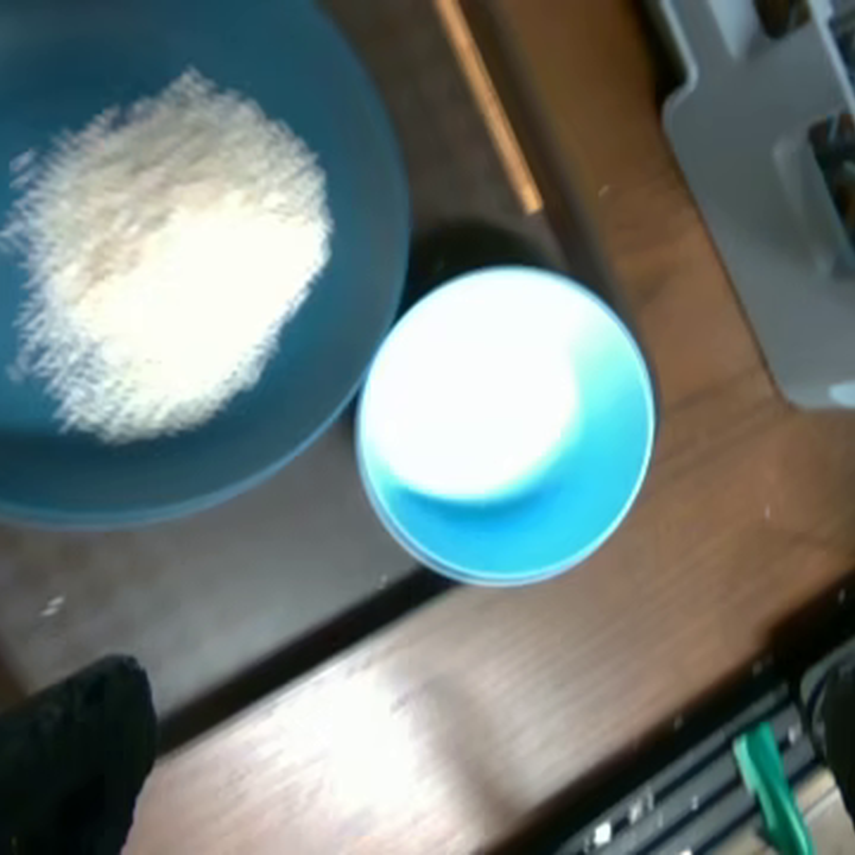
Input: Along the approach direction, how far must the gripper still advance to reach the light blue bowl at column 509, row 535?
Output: The light blue bowl at column 509, row 535 is 20.7 cm ahead.
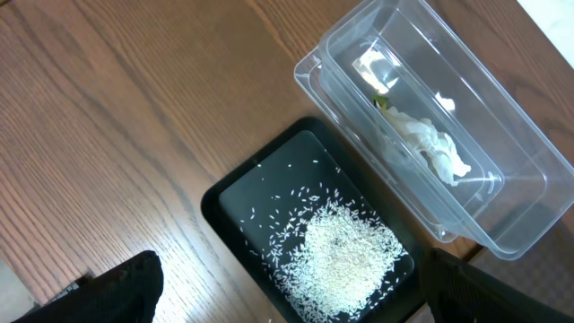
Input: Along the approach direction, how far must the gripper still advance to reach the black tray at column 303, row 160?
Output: The black tray at column 303, row 160 is 29.0 cm ahead.
